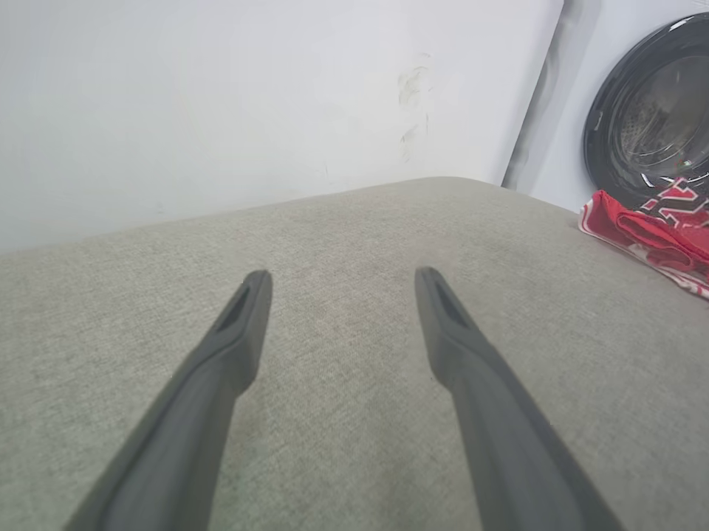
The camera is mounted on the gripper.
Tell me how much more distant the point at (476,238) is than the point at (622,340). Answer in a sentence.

Behind the point at (622,340), at a greater camera distance, sits the point at (476,238), by 10.6 cm.

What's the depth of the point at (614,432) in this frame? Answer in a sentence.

The distance between the camera and the point at (614,432) comes out to 16.7 cm.

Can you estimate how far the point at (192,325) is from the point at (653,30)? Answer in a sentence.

distance from the point at (653,30) to the point at (192,325) is roughly 108.2 cm

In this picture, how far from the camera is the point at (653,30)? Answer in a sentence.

The range from the camera to the point at (653,30) is 74.6 cm.

